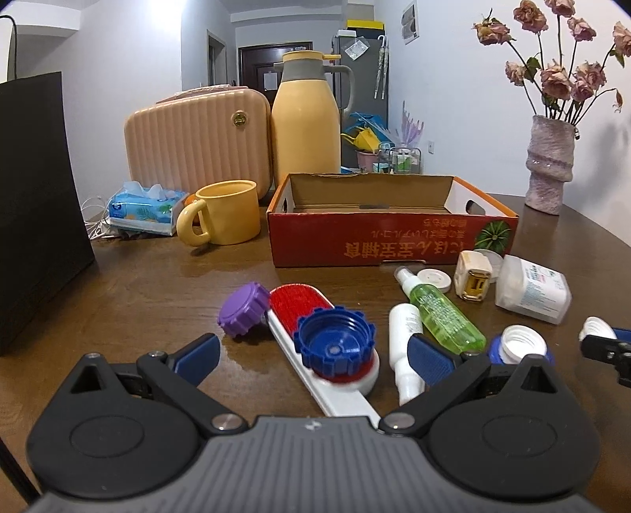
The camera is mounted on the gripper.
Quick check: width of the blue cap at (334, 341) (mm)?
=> 51 millimeters
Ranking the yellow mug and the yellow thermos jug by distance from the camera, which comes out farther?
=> the yellow thermos jug
